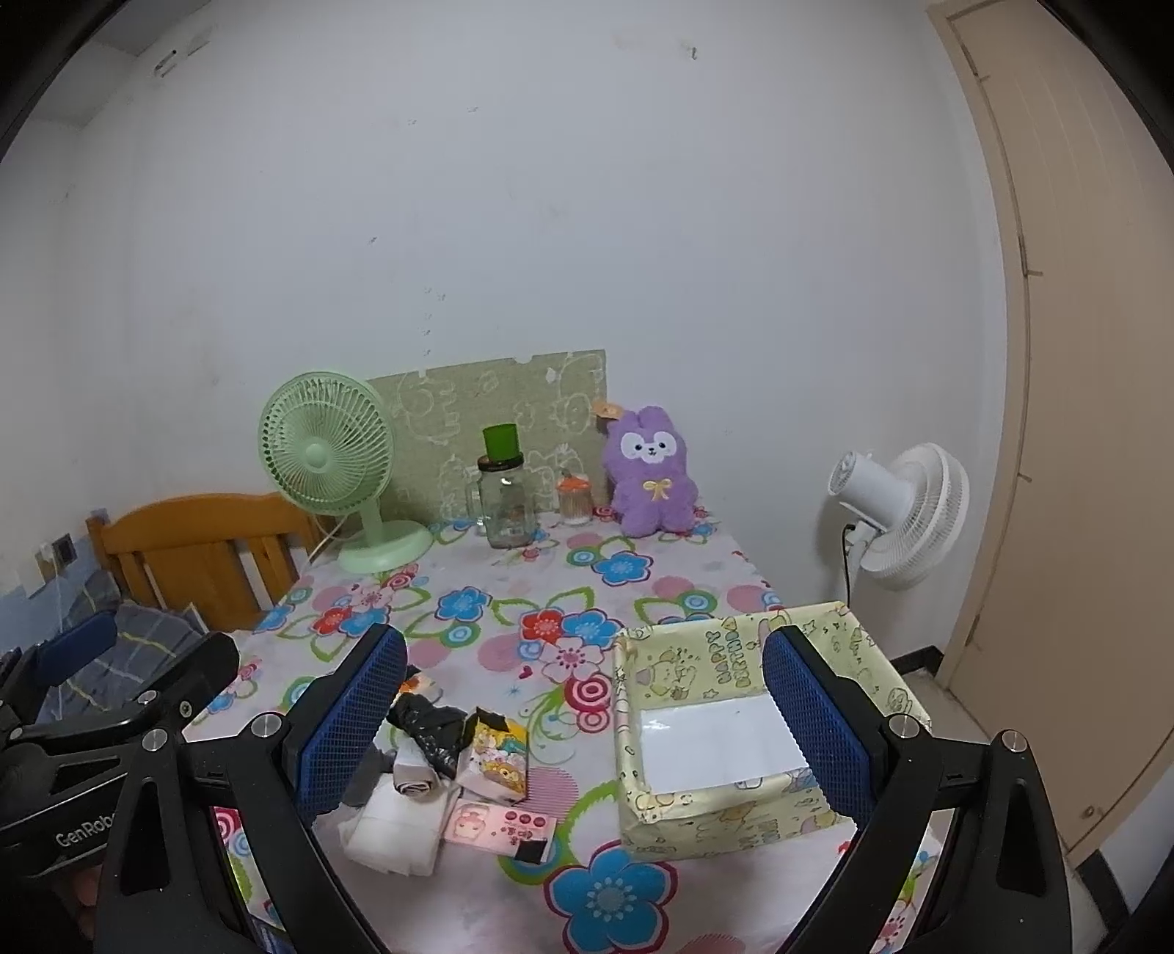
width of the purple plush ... 12 cm.
